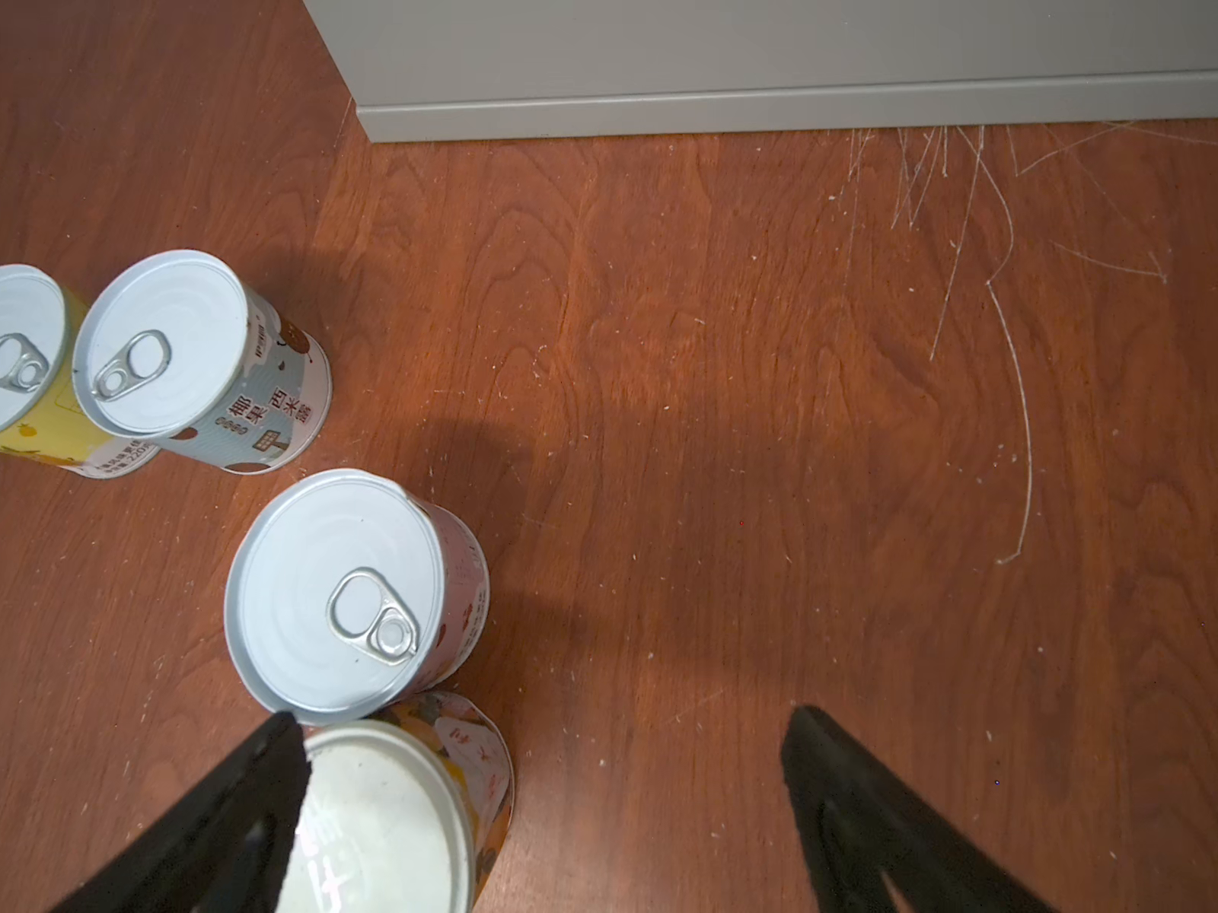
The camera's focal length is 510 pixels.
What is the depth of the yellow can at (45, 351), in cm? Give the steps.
Real size ≈ 6.8 cm
Endpoints: (20, 456), (61, 286)
Apparent size = √((61 − 20)² + (456 − 286)²) = 175 px
Distance from the camera = focal length × real size ÷ apparent size = 510 × 6.8 ÷ 175 = 19.8 cm
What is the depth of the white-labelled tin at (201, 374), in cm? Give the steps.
Real size ≈ 6.9 cm
Endpoints: (176, 452), (235, 274)
Apparent size = √((235 − 176)² + (452 − 274)²) = 188 px
Distance from the camera = focal length × real size ÷ apparent size = 510 × 6.9 ÷ 188 = 18.7 cm
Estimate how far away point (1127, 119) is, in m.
0.233
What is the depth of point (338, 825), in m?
0.133
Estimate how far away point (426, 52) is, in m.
0.241
